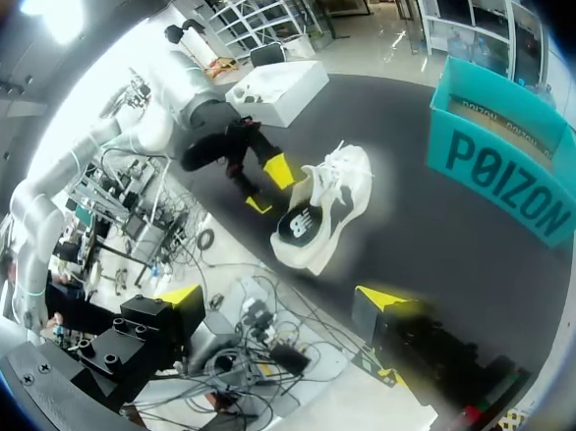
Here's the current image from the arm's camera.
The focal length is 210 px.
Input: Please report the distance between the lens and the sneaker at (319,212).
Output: 34.2 cm
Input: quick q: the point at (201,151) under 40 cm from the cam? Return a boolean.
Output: True
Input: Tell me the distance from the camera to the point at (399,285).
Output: 31.1 cm
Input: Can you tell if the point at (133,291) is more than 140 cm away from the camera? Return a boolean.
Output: True
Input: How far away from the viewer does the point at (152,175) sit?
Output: 293.6 cm
